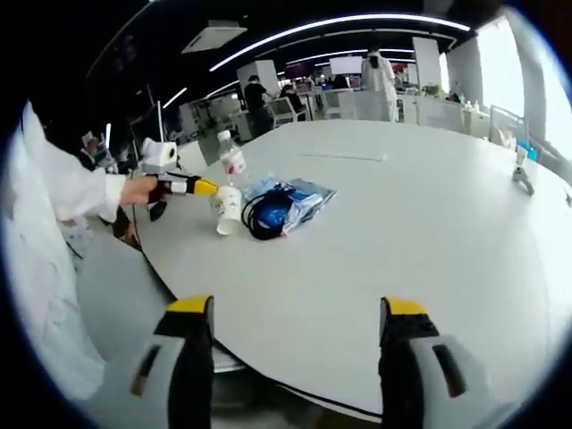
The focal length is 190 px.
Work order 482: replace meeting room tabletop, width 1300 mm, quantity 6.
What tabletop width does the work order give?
1300 mm

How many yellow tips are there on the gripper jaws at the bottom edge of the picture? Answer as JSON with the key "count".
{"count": 2}

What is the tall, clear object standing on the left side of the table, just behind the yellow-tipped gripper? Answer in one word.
Bottle

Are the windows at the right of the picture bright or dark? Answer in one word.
Bright

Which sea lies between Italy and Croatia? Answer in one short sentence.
The Adriatic Sea lies between Italy and Croatia.

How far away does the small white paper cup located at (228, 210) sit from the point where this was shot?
0.36 meters.

